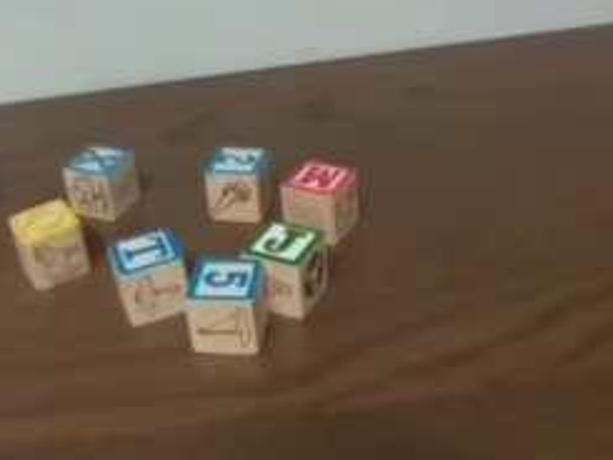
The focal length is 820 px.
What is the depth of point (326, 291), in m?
0.386
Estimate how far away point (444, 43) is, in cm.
62.8
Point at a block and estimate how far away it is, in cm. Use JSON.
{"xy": [146, 256], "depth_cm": 37.1}
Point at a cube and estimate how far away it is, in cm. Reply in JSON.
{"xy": [286, 246], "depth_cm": 36.8}
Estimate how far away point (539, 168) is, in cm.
46.1
